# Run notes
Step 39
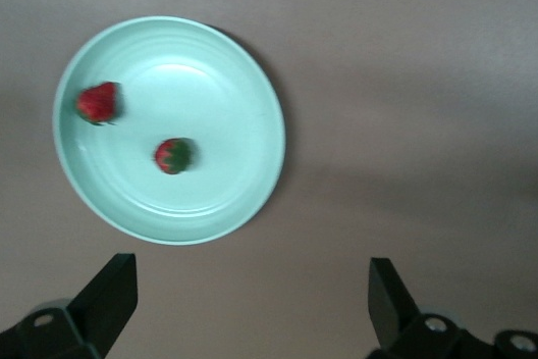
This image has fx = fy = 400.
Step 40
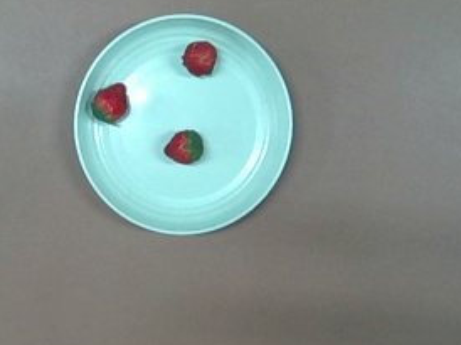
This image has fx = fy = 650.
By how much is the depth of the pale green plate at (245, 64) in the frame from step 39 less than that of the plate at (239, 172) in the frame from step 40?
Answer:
29.8 centimetres
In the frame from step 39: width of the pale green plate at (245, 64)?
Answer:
About 20.0 centimetres
